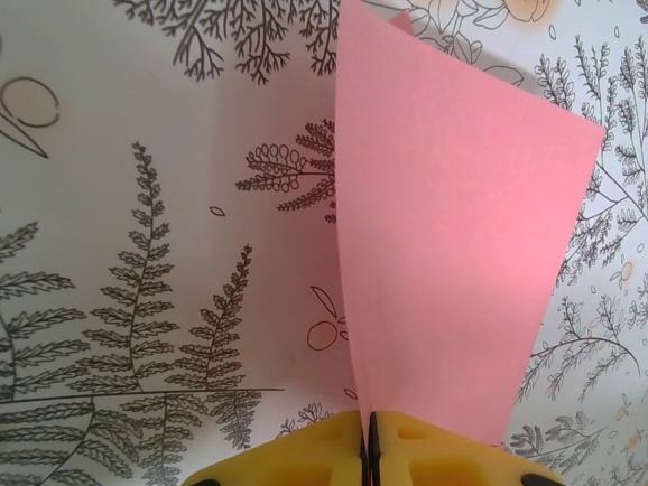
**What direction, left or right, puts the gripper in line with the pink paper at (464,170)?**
right

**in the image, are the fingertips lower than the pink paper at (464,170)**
yes

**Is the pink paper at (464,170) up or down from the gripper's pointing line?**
up

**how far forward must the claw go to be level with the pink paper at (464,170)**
around 47 millimeters

